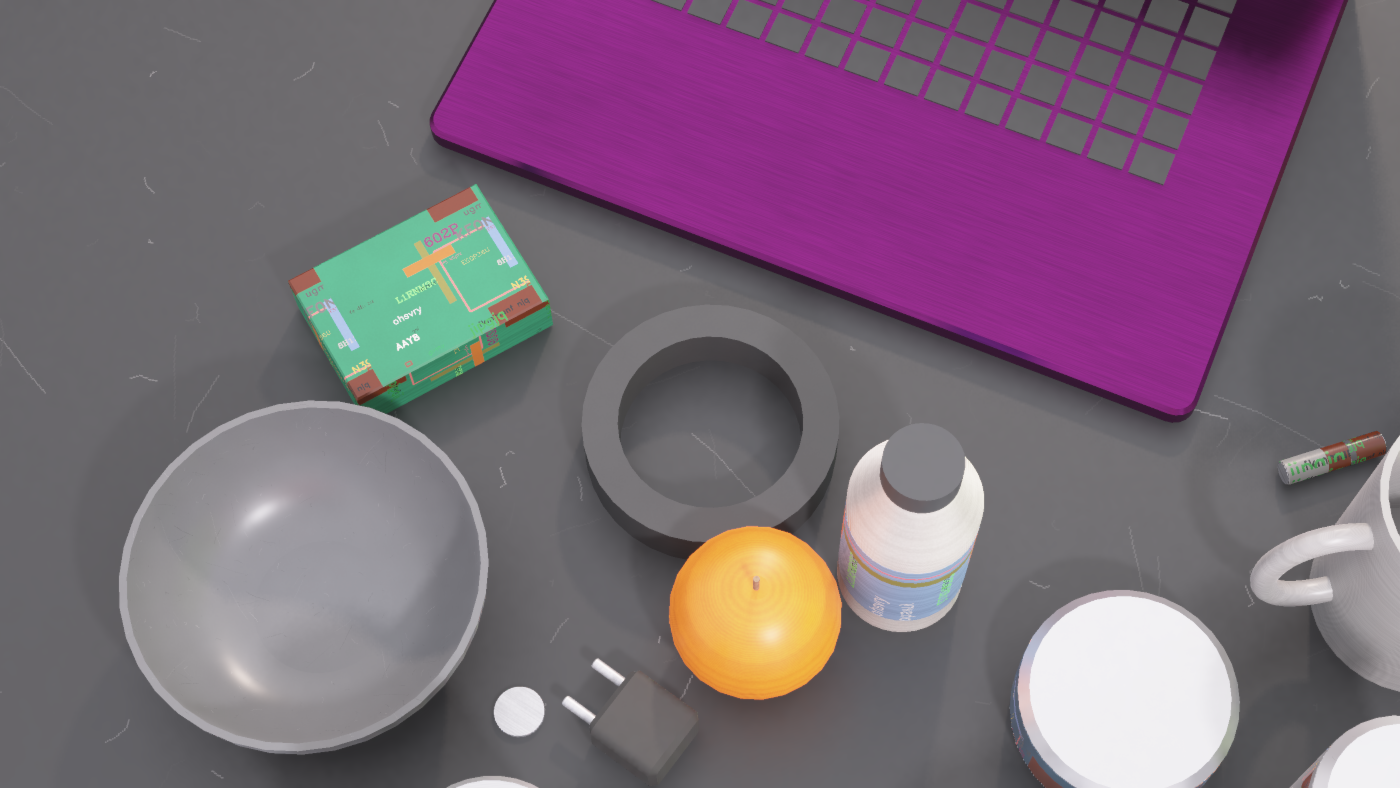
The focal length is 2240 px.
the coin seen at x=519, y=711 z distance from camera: 89.0cm.
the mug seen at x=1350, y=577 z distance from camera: 85.3cm.
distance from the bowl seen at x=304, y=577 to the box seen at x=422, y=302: 12.4cm.
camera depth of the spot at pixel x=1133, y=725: 85.1cm.
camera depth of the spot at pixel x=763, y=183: 97.2cm.
